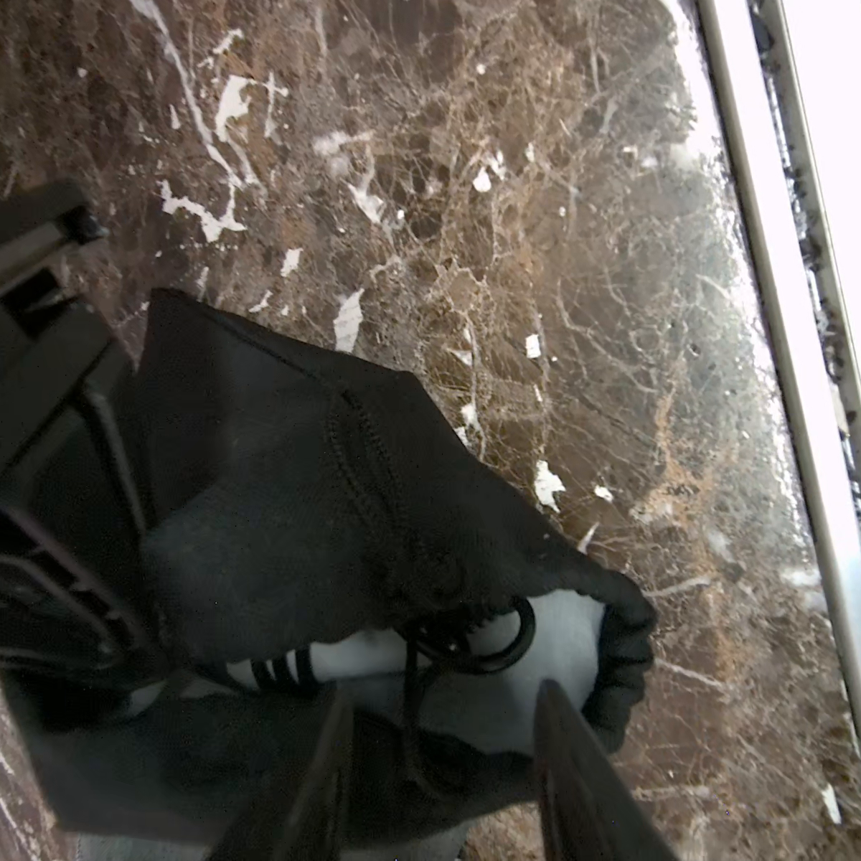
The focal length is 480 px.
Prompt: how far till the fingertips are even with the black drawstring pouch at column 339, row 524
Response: 3cm

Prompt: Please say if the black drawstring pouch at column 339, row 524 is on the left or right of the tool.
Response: left

